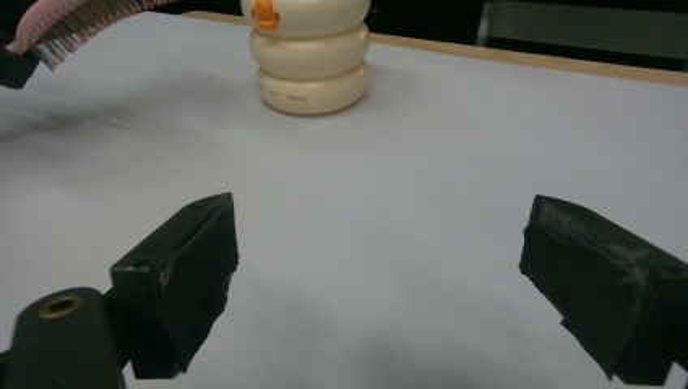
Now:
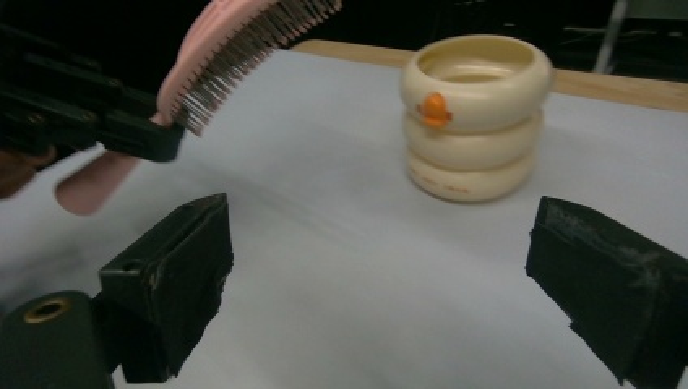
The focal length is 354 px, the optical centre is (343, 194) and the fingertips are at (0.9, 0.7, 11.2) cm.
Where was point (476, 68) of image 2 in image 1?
out of view
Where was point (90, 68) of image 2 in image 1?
out of view
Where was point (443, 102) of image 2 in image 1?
[271, 3]
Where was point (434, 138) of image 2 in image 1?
[271, 45]
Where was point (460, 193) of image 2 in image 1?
[301, 103]
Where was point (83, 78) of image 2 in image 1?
out of view
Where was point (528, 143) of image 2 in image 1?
[356, 55]
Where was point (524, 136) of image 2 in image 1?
[352, 47]
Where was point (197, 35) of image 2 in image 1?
out of view
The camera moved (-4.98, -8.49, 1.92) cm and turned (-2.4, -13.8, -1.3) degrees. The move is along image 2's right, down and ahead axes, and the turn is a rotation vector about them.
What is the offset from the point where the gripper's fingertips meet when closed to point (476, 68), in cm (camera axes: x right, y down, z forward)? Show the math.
Match in image 1: out of view, so can't triangulate
Depth by eye ≈ 27.9 cm
Right of the camera = (x - centre x) · depth / focal length = (476 - 343) · 27.9 / 354 = 10.5 cm
Down from the camera = (y - centre y) · depth / focal length = (68 - 194) · 27.9 / 354 = -9.9 cm
Offset = (right, down, depth) - fingertips = (10.5, -9.9, 27.9) - (0.9, 0.7, 11.2) = (9.6, -10.6, 16.7) cm
Between the fingers? no
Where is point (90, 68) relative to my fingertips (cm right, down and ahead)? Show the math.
Match in image 1: out of view, so can't triangulate
Depth by eye ≈ 21.9 cm
Right of the camera ≈ -15.9 cm
Down from the camera ≈ -7.8 cm
Offset = (right, down, depth) - fingertips = (-15.9, -7.8, 21.9) - (0.9, 0.7, 11.2) = (-16.8, -8.5, 10.7) cm
Between the fingers? no
